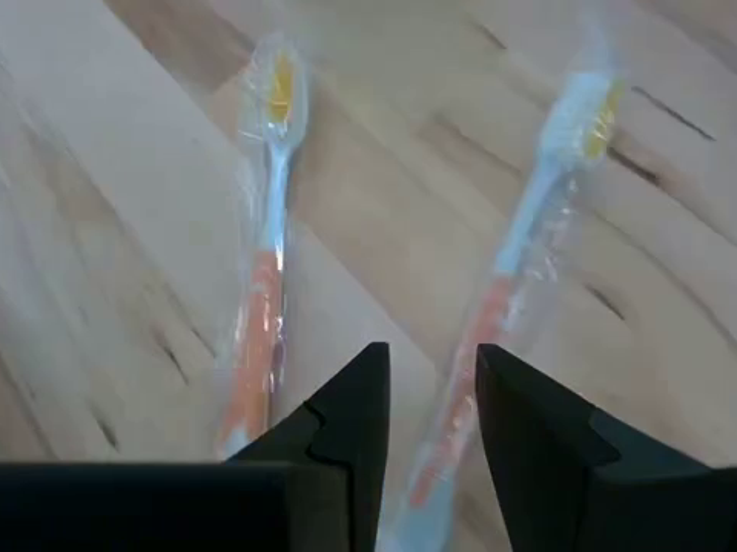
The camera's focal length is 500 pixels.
The surface at (287, 241) is at a depth of 6 inches.
The range from the camera to the surface at (659, 224) is 5 inches.
A string stretched from the surface at (386, 128) to the surface at (287, 241) would measure 2 inches.
The range from the camera to the surface at (14, 143) is 7 inches.
